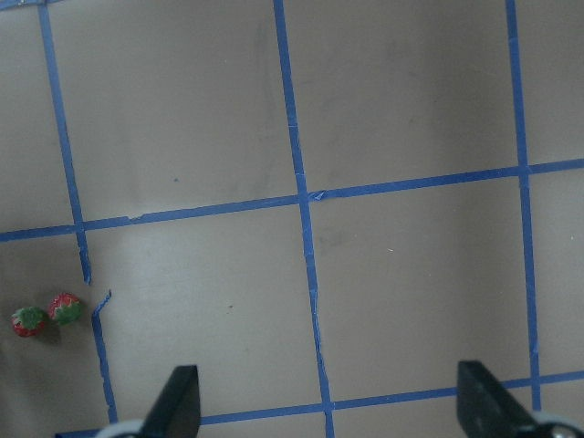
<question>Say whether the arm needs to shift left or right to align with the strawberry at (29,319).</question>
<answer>left</answer>
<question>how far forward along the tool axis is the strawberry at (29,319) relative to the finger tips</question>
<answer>27 cm</answer>
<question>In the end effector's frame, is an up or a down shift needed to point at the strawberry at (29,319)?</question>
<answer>down</answer>
